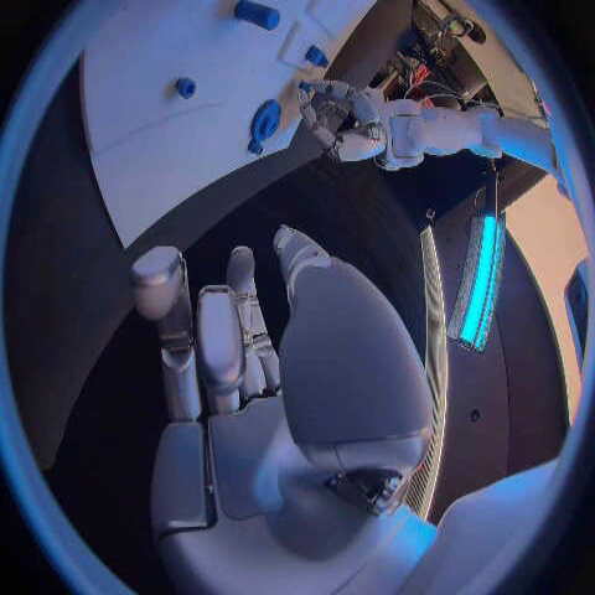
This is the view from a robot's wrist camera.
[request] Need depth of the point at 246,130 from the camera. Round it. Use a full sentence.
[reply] In camera coordinates, the point at 246,130 has a depth of 0.20 m.
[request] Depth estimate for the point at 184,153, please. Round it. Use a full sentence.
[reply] The range from the camera to the point at 184,153 is 0.14 m.
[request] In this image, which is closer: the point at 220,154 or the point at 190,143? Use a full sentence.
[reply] For the point at 220,154 versus the point at 190,143, closer to the camera is the point at 190,143.
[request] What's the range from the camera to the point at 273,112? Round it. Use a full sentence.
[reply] The estimated depth of the point at 273,112 from the camera is 0.20 m.
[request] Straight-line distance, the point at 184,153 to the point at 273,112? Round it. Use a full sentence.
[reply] A string stretched from the point at 184,153 to the point at 273,112 would measure 0.15 m.
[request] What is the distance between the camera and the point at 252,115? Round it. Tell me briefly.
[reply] The depth of the point at 252,115 is 0.18 m.
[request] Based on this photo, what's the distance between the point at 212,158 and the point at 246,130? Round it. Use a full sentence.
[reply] From the point at 212,158 to the point at 246,130 it is 0.06 m.
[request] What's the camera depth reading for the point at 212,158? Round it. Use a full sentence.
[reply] The range from the camera to the point at 212,158 is 0.19 m.
